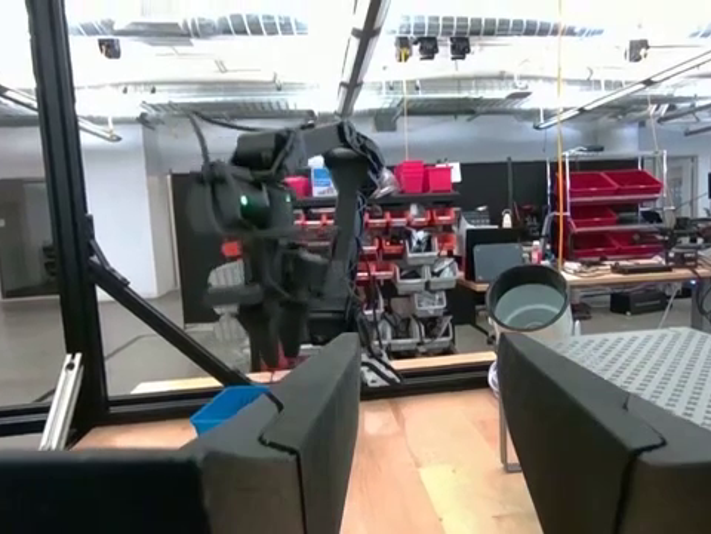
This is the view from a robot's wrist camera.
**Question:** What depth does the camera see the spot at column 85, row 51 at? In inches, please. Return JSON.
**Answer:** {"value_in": 160}

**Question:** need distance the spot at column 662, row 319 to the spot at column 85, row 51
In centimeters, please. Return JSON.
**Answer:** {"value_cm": 503}

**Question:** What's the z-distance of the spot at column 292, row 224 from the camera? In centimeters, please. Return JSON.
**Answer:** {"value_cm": 58}

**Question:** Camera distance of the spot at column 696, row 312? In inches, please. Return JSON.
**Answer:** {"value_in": 103}

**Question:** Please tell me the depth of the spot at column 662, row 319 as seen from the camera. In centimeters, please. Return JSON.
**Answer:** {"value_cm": 334}

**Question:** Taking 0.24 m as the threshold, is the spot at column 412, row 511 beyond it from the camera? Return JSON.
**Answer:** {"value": true}

